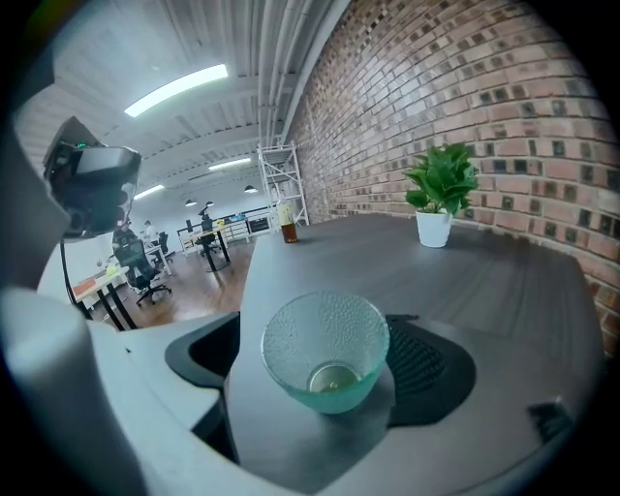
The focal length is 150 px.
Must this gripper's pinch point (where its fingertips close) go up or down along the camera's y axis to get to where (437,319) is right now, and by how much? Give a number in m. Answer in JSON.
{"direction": "down", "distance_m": 0.050}

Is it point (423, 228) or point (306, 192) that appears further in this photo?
point (306, 192)

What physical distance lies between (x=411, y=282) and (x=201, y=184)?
6009mm

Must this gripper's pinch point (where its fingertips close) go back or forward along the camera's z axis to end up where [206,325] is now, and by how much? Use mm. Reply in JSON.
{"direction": "back", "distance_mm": 53}

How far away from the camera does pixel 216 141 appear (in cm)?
255.8

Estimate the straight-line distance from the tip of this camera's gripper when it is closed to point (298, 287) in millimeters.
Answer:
196

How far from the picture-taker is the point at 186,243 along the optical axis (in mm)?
4258

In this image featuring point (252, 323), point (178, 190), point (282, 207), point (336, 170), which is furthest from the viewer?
point (178, 190)

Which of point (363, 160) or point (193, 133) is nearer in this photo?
point (363, 160)

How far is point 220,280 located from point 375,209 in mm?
2367

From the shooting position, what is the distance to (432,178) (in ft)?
0.857

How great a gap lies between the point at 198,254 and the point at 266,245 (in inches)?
189.98

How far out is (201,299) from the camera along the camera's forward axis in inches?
63.93

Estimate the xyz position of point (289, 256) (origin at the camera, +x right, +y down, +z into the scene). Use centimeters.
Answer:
(-7.3, 4.2, 48.5)

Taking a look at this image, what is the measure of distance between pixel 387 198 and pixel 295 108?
206.9 cm

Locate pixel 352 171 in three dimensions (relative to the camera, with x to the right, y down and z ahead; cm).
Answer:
(32.6, -56.6, 106.5)

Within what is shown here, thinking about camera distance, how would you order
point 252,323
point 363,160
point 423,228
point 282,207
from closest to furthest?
point 252,323 → point 423,228 → point 282,207 → point 363,160

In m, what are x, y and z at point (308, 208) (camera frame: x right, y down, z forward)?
(-0.039, -0.597, 2.459)

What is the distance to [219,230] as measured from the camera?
2.376 m

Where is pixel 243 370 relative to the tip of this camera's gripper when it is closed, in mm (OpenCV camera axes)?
(-74, 100, 27)

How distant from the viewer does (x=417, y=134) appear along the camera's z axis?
485 millimetres

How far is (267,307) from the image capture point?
0.819 ft

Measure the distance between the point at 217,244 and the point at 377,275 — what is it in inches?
194.57

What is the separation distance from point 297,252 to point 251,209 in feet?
16.400

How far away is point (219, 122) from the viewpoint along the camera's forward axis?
2189 mm

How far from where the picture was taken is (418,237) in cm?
42.1

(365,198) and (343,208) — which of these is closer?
(365,198)
